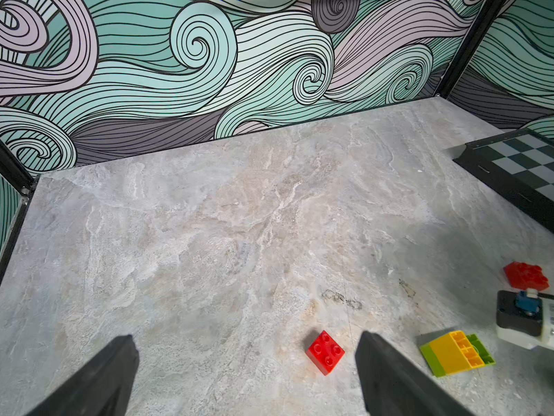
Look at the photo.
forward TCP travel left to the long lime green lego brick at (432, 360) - 11.4 cm
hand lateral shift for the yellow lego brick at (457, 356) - 23.6 cm right
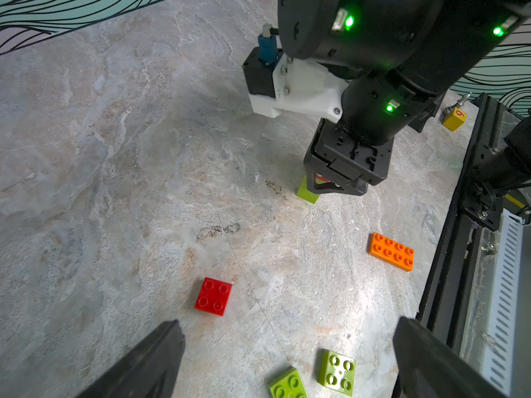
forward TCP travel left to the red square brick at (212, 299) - 11.1 cm
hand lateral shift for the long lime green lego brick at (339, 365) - 5.7 cm right
